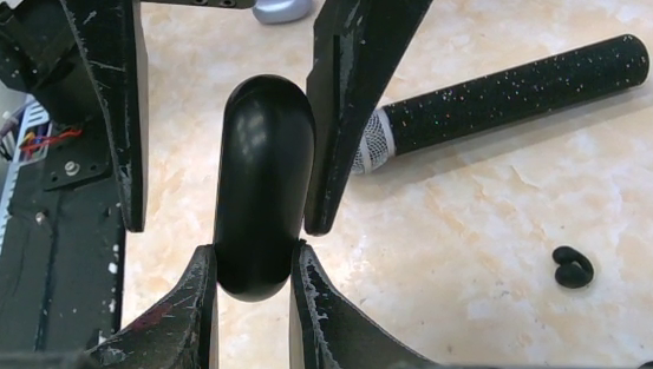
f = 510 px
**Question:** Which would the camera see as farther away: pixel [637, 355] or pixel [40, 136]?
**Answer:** Pixel [40, 136]

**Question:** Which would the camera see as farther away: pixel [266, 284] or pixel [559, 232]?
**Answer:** Pixel [559, 232]

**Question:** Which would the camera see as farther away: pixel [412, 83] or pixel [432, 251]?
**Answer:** Pixel [412, 83]

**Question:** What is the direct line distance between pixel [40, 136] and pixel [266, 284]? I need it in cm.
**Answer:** 46.7 centimetres

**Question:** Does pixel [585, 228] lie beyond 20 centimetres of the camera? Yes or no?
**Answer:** Yes

